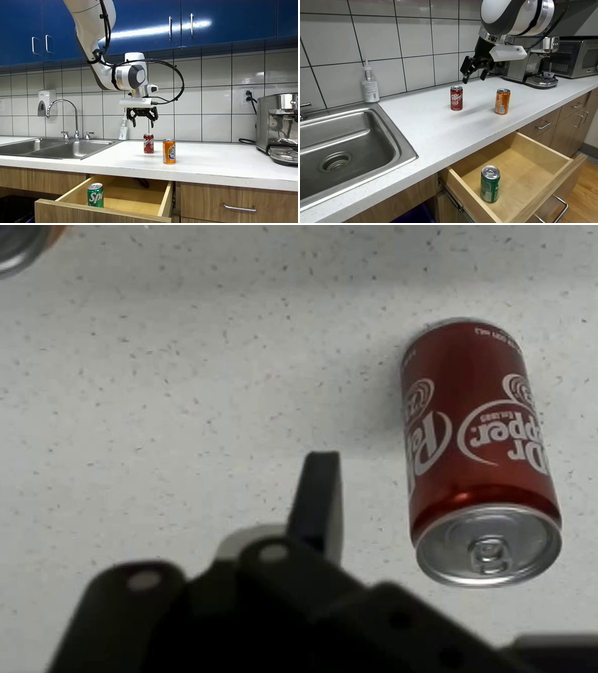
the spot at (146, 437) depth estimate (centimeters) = 38.6
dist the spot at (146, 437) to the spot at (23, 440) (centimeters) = 6.1
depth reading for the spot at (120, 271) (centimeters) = 31.0
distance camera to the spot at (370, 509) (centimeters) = 42.2
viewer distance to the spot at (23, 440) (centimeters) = 39.2
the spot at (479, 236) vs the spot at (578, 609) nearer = spot at (479, 236)
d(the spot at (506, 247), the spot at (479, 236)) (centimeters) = 1.3
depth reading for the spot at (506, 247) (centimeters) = 28.7
